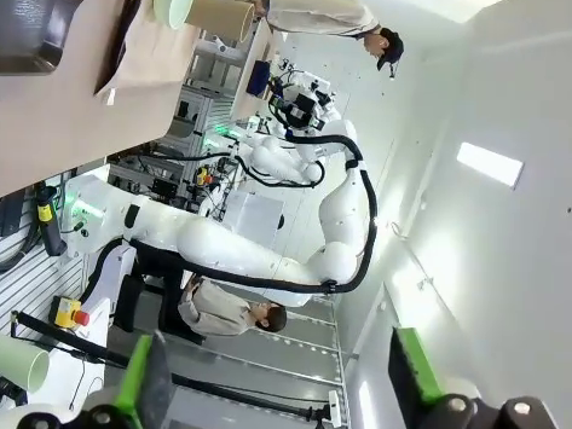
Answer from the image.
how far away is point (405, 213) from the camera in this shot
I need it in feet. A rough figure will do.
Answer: roughly 17 ft
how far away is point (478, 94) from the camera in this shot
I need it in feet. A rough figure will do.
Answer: roughly 14 ft
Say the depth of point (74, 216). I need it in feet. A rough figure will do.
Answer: roughly 3 ft
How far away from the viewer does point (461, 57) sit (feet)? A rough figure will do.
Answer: roughly 16 ft
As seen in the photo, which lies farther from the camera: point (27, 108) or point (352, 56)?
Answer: point (352, 56)
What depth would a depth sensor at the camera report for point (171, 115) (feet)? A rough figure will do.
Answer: roughly 4 ft
